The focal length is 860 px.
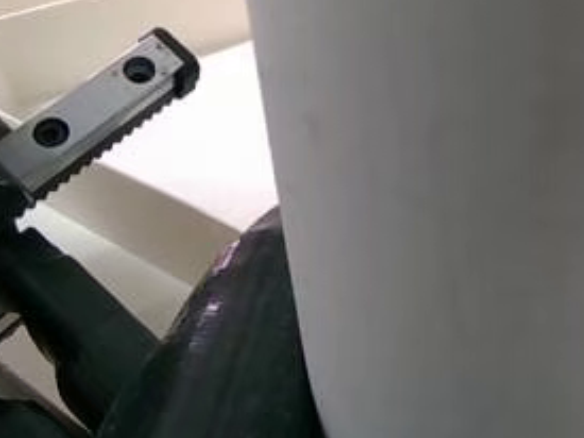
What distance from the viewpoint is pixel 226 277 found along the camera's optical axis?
0.072 meters

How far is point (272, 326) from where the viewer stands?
2.59 inches

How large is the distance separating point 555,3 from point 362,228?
1.8 centimetres

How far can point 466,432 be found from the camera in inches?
2.17

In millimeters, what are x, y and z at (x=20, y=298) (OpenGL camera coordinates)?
(-44, -13, -154)

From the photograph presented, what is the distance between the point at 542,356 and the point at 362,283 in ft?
0.040

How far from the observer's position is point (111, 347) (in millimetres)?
152

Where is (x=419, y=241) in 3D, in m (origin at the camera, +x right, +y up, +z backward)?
(0.008, -0.001, -0.052)

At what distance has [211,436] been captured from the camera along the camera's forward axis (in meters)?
0.059

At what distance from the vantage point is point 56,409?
161 millimetres

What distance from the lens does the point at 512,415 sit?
54mm

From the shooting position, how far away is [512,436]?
54 millimetres

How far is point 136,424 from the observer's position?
62mm

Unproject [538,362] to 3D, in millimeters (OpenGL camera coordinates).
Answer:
(15, -9, -52)
